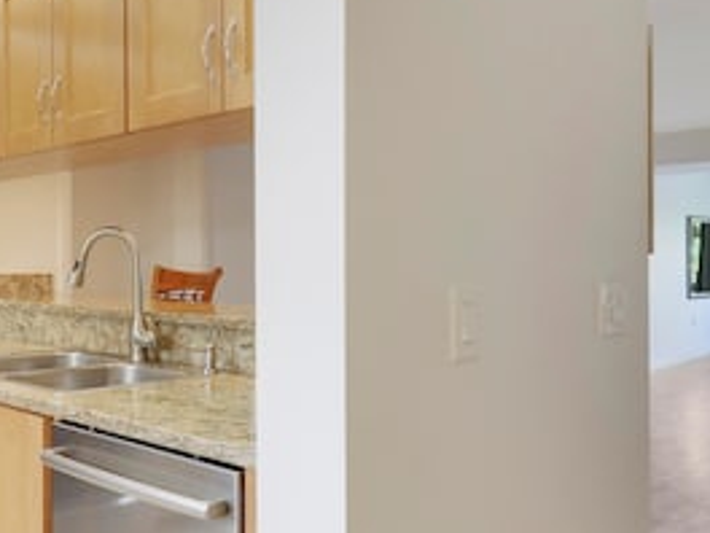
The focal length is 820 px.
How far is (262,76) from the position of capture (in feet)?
4.28

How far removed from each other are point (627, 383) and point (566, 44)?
825 mm

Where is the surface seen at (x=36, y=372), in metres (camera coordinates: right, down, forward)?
(-1.03, 0.34, 2.55)

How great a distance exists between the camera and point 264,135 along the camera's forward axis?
1298 millimetres

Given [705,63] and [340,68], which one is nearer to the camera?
[340,68]

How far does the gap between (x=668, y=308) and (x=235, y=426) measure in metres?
9.05

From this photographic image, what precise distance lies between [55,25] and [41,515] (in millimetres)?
1385

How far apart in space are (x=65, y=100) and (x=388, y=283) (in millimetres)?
1407

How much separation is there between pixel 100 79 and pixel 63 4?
326mm

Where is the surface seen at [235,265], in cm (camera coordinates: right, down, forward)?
(-42, 0, 280)

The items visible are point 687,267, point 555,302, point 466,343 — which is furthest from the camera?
point 687,267

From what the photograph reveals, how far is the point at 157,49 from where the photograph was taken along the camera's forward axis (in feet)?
6.46

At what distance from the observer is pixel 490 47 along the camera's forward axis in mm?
1547

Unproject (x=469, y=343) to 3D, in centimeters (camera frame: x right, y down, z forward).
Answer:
(19, 13, 147)

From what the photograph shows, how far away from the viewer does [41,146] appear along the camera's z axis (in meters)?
2.38

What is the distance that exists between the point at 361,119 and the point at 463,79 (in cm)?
32

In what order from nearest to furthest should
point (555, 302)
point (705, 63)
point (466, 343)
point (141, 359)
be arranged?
point (466, 343), point (555, 302), point (141, 359), point (705, 63)

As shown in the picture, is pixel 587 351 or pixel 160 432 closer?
pixel 160 432

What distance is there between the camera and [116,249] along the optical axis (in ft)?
9.90

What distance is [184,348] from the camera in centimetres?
243

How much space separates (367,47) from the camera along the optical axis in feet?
4.09

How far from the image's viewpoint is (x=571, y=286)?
182 centimetres

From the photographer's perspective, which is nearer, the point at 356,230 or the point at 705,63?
the point at 356,230
